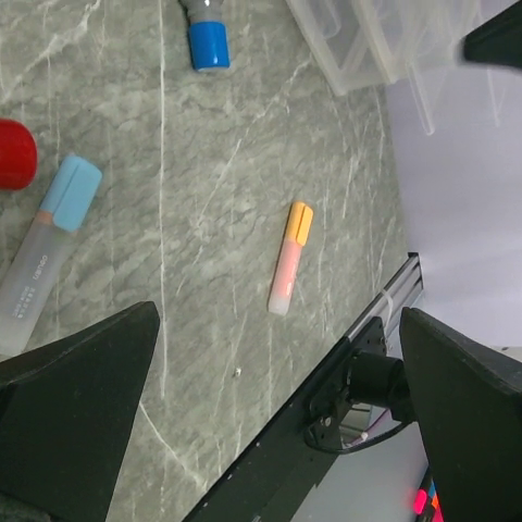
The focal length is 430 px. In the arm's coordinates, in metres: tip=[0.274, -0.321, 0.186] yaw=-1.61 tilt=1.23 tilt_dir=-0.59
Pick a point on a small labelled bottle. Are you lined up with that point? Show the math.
Small labelled bottle: pixel (207, 27)
Spot straight below the gripper: (51, 299)
Error right in the image ≈ 0.092 m
Error up in the image ≈ 0.200 m
Image right, in the arm's axes = (cos(yaw), sin(yaw)) = (cos(-1.61), sin(-1.61)) = (-0.039, -0.999)
Image up, in the arm's axes = (-sin(yaw), cos(yaw)) = (0.999, -0.039)
Move = error right · image right + error up · image up = 0.092 · (-0.039, -0.999) + 0.200 · (0.999, -0.039) = (0.196, -0.100) m
Goal = tip + move = (0.274, -0.321) + (0.196, -0.100) = (0.470, -0.421) m
Length of the move = √(0.196² + (-0.100)²) = 0.220 m
Lined up (within 0.02 m)? 0.220 ≥ 0.02, so no
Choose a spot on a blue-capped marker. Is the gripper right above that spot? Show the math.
Blue-capped marker: pixel (11, 318)
Spot straight below the gripper: (51, 299)
Error right in the image ≈ -0.021 m
Error up in the image ≈ -0.009 m
Image right, in the arm's axes = (cos(yaw), sin(yaw)) = (cos(-1.61), sin(-1.61)) = (-0.039, -0.999)
Image up, in the arm's axes = (-sin(yaw), cos(yaw)) = (0.999, -0.039)
Move = error right · image right + error up · image up = -0.021 · (-0.039, -0.999) + (-0.009) · (0.999, -0.039) = (-0.008, 0.021) m
Goal = tip + move = (0.274, -0.321) + (-0.008, 0.021) = (0.266, -0.300) m
Length of the move = √((-0.008)² + 0.021²) = 0.022 m
Lined up (within 0.02 m)? 0.022 ≥ 0.02, so no
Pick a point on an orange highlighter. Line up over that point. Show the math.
Orange highlighter: pixel (301, 212)
Spot straight below the gripper: (51, 299)
Error right in the image ≈ 0.240 m
Error up in the image ≈ 0.083 m
Image right, in the arm's axes = (cos(yaw), sin(yaw)) = (cos(-1.61), sin(-1.61)) = (-0.039, -0.999)
Image up, in the arm's axes = (-sin(yaw), cos(yaw)) = (0.999, -0.039)
Move = error right · image right + error up · image up = 0.240 · (-0.039, -0.999) + 0.083 · (0.999, -0.039) = (0.074, -0.243) m
Goal = tip + move = (0.274, -0.321) + (0.074, -0.243) = (0.348, -0.564) m
Length of the move = √(0.074² + (-0.243)²) = 0.254 m
Lined up before moving (within 0.02 m)? 0.254 ≥ 0.02, so no
